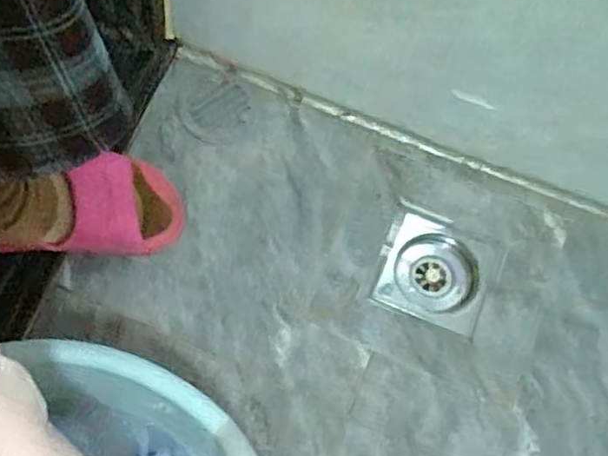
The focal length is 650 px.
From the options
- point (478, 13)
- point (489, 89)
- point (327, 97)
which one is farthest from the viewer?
point (327, 97)

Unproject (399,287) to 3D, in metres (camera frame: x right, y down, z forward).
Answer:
(0.088, 0.060, 0.648)

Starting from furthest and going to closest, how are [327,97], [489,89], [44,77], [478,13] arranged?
[327,97], [489,89], [478,13], [44,77]

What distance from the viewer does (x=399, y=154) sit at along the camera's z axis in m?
0.678

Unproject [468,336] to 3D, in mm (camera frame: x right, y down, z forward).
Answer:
(146, 102, 628)

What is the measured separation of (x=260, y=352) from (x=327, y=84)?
26.6cm

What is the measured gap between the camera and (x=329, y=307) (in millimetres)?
614

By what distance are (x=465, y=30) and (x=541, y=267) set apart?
0.786ft

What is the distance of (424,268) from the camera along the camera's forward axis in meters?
0.658

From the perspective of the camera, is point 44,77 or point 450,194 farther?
point 450,194

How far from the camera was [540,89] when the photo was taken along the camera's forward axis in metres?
0.584

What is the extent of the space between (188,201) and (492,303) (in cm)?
30.3

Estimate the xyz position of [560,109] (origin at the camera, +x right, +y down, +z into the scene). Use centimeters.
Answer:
(20.3, -9.3, 59.3)

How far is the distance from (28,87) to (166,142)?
0.263 meters

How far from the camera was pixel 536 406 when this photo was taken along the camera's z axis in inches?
23.79

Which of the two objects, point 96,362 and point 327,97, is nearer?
point 96,362

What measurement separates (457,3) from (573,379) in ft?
1.107

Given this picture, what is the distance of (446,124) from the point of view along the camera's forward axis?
0.654 metres

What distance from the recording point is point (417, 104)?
2.114 ft

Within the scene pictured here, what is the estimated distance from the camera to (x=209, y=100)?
664 millimetres

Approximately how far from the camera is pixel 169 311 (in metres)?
0.588

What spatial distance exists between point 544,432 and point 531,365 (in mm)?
59

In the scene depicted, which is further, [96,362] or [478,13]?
[478,13]
